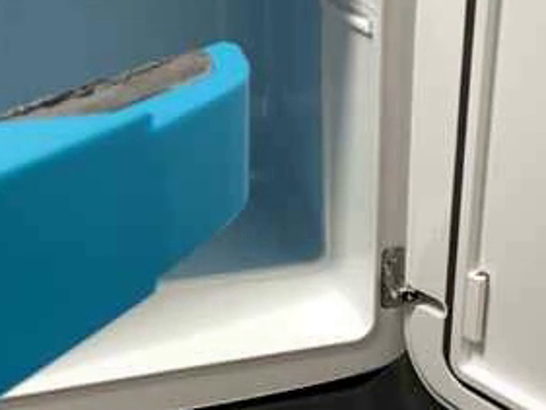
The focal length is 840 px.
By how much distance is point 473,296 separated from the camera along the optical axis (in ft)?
1.251

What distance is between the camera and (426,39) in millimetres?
362

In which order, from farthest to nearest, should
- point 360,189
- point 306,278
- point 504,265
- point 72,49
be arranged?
1. point 72,49
2. point 306,278
3. point 360,189
4. point 504,265

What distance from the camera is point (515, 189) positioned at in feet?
1.155

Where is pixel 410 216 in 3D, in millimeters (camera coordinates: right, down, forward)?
(65, 5, 402)

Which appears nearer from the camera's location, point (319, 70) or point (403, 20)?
point (403, 20)

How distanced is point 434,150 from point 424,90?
0.089 ft

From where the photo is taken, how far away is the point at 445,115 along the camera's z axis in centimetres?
36.4

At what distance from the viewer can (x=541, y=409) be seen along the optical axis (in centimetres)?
37.2

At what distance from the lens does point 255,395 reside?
1.438 feet

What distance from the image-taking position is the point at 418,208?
0.394 meters

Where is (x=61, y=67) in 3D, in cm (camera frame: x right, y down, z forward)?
(-13.9, -9.1, 55.3)

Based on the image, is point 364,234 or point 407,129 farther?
point 364,234

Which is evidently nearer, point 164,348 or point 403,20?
point 403,20

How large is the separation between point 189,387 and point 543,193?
199 millimetres

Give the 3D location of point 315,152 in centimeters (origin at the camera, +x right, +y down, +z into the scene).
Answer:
(2.5, -3.1, 49.7)

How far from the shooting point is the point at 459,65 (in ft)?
1.149

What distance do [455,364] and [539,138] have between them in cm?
12.3

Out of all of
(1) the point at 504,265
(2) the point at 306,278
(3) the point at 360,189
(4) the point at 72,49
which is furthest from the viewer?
(4) the point at 72,49

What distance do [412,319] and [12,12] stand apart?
313 millimetres

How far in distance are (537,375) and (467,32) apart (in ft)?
0.495

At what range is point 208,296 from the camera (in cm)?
48.1

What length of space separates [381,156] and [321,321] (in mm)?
105
